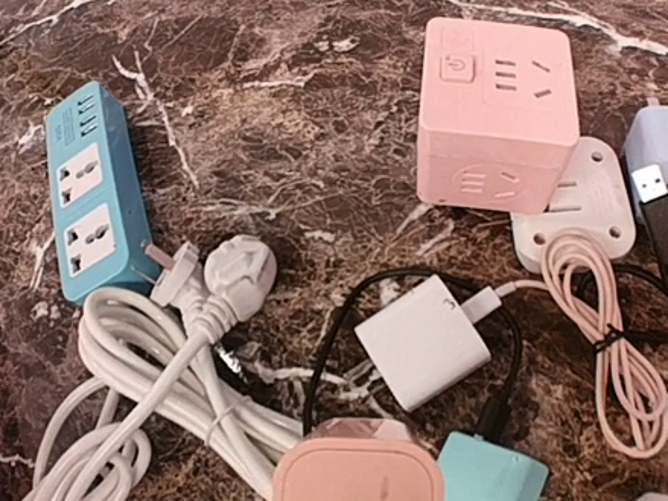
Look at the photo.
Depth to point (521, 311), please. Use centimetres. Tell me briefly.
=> The camera sees point (521, 311) at a depth of 22.5 cm.
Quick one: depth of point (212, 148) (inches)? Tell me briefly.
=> Point (212, 148) is at a depth of 12.1 in.
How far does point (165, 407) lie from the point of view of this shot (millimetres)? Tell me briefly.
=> In camera coordinates, point (165, 407) has a depth of 214 mm.
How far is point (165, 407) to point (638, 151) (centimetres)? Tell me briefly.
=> Measured point to point, point (165, 407) and point (638, 151) are 24.2 cm apart.
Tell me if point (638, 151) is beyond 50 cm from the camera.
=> No.
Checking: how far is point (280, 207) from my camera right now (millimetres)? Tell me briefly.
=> The camera sees point (280, 207) at a depth of 279 mm.
